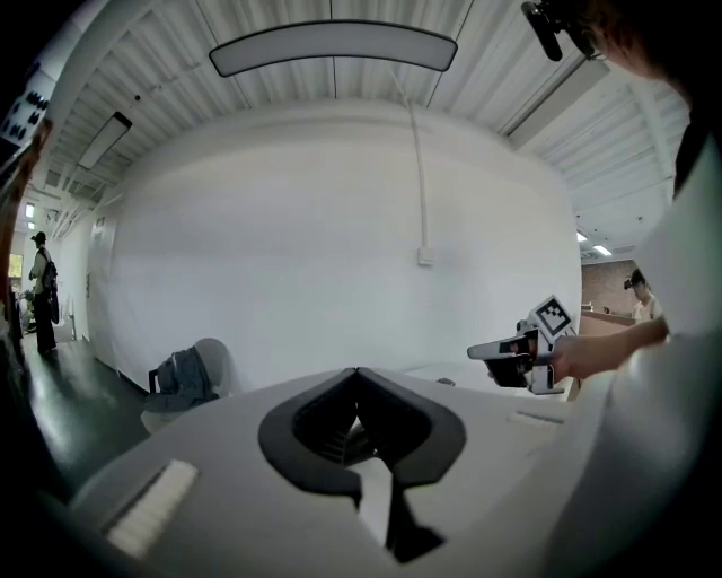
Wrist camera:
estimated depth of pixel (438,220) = 90.3 cm
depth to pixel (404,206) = 89.6 cm
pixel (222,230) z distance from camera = 85.0 cm
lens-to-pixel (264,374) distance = 83.8 cm
